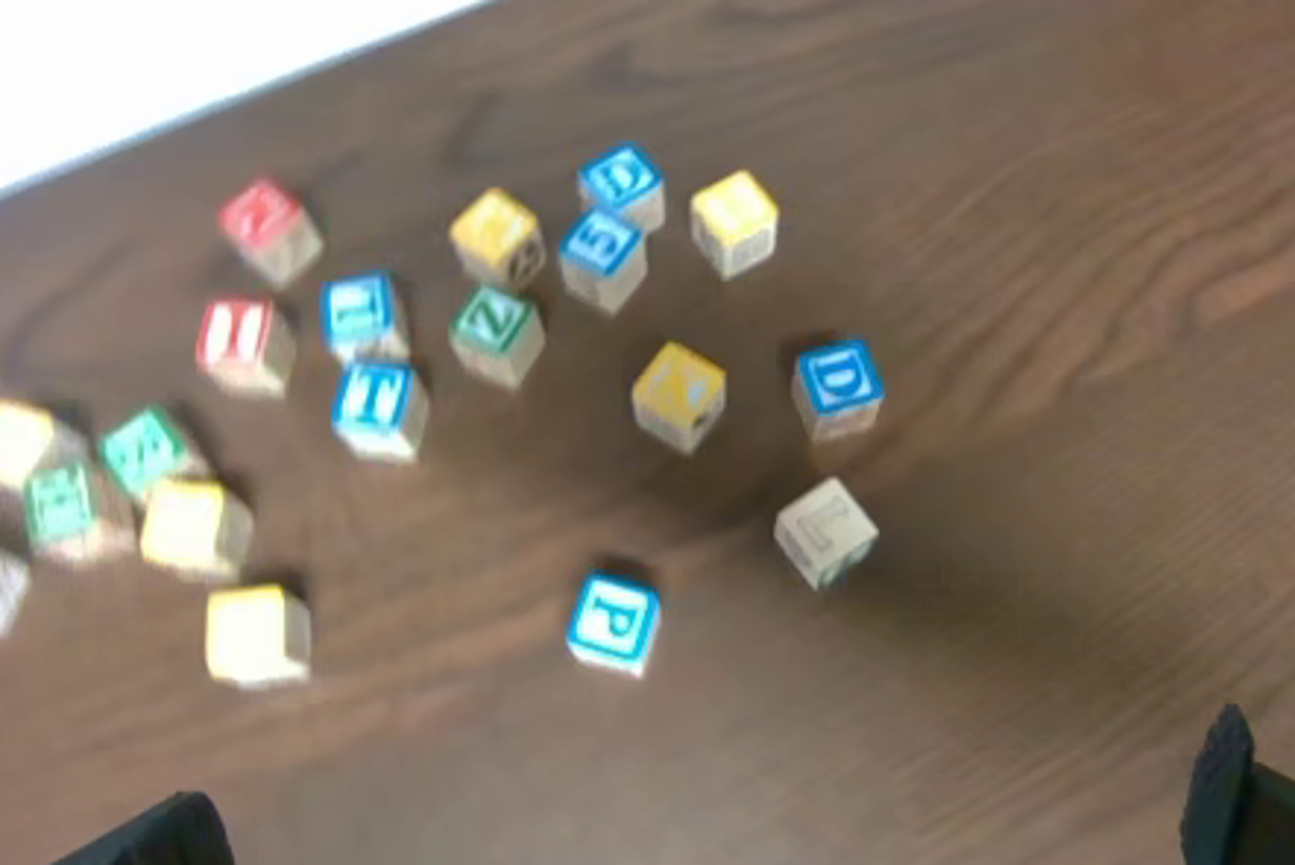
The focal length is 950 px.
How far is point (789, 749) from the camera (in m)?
0.386
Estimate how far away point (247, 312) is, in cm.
42.3
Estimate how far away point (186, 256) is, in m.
0.470
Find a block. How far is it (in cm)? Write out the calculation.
Position in the image: (268, 221)
Edge pixels: (243, 258), (297, 204)
Size in pixels = sqrt((297 - 243)^2 + (258 - 204)^2) = 76 px
Physical size ≈ 3.5 cm
Depth = focal length * physical size / size in pixels = 950 * 3.5 / 76 = 43.8 cm
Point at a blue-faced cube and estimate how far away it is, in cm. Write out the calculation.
Position in the image: (385, 397)
Edge pixels: (335, 402), (427, 417)
Size in pixels = sqrt((427 - 335)^2 + (417 - 402)^2) = 93 px
Physical size ≈ 3.9 cm
Depth = focal length * physical size / size in pixels = 950 * 3.9 / 93 = 39.8 cm
